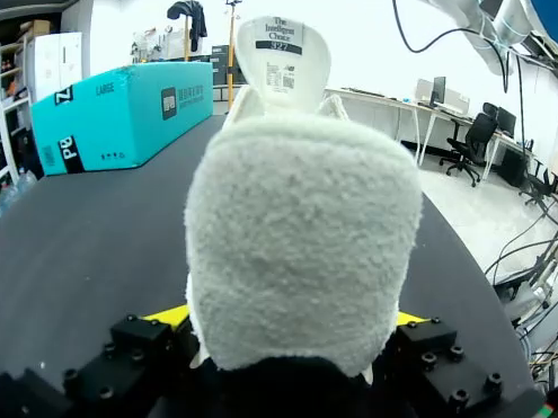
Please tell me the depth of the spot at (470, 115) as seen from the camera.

about 2577 mm

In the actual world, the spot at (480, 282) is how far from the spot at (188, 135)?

about 520 mm

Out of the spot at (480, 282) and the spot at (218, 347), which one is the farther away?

the spot at (480, 282)

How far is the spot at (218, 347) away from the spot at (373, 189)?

about 55 mm

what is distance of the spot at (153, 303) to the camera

about 130 mm

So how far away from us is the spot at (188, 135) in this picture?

about 447 mm

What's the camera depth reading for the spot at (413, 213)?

about 47 mm

